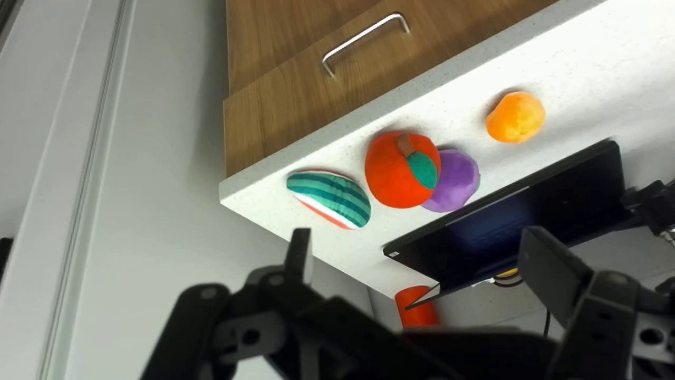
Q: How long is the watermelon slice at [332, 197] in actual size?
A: I'd guess 107 millimetres.
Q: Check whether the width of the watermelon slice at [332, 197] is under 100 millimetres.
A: Yes
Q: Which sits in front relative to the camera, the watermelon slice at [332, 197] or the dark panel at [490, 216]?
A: It's the watermelon slice.
